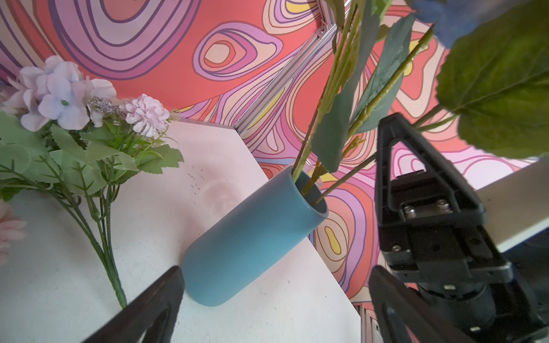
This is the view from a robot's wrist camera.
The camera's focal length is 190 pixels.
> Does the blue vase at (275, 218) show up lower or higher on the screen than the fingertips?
Higher
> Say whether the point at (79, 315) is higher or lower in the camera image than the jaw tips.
Lower
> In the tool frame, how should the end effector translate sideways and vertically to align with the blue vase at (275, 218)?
Right by 0.1cm, down by 5.2cm
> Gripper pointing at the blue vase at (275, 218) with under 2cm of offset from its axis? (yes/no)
No
